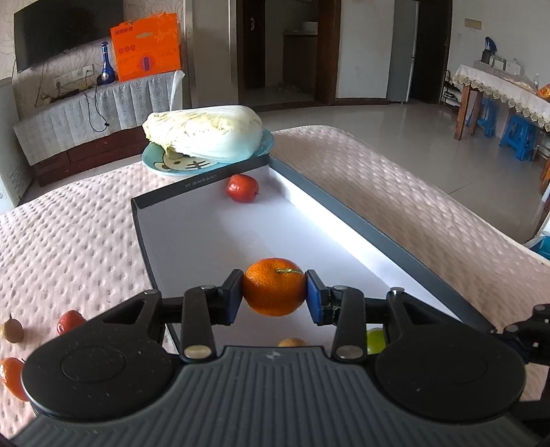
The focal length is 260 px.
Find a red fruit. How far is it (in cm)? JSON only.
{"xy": [241, 188], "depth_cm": 28.1}
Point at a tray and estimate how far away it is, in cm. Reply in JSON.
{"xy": [195, 235], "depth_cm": 25.5}
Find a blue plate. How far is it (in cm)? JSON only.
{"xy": [172, 165], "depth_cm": 37.8}
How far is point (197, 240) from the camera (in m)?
0.250
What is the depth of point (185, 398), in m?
0.041
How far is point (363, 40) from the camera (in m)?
2.085
